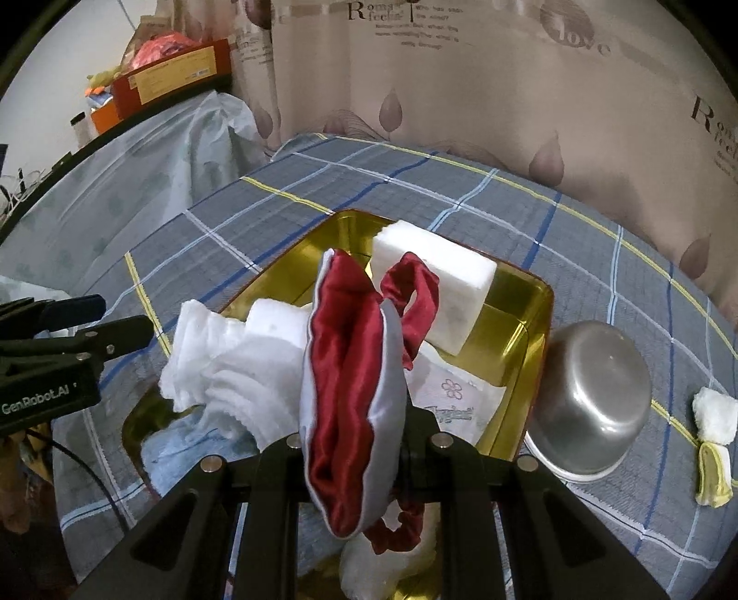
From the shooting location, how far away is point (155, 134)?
47.3cm

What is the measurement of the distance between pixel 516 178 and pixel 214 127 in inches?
30.32

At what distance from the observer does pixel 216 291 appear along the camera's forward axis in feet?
0.769

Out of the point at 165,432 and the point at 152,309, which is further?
the point at 152,309

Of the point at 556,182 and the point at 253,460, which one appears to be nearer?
the point at 253,460

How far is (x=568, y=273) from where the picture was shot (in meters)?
0.237

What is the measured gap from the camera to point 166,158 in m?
0.537

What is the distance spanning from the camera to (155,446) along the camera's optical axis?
0.103m

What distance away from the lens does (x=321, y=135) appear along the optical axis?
50.6cm

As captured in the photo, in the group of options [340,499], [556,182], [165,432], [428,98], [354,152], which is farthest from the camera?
[354,152]

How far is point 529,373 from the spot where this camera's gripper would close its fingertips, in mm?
92

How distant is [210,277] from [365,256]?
0.153m

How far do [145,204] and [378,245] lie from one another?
773 millimetres

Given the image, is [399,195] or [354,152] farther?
[354,152]

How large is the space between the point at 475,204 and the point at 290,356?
0.288m

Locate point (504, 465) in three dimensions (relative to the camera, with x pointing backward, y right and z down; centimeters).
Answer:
(-7.0, 4.1, 4.6)

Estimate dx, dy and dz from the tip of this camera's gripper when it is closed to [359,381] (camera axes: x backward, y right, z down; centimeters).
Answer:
(5.5, -0.3, -1.8)

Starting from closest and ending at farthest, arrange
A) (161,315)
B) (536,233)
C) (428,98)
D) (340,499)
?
(340,499)
(161,315)
(536,233)
(428,98)

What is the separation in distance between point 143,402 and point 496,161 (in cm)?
48.9

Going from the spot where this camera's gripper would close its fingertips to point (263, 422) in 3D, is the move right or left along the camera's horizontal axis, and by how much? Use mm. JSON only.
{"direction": "left", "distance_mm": 43}

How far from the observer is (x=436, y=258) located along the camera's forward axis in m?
0.148

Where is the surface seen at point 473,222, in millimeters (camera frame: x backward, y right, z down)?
(-284, 115, -99)

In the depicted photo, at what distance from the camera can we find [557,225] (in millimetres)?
284

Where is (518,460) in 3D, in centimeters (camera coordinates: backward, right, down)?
(-6.6, 4.4, 4.3)

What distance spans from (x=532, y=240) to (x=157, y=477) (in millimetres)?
371

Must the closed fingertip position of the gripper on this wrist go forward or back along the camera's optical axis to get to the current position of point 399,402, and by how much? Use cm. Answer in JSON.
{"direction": "back", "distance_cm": 5.5}

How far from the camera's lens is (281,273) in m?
0.190
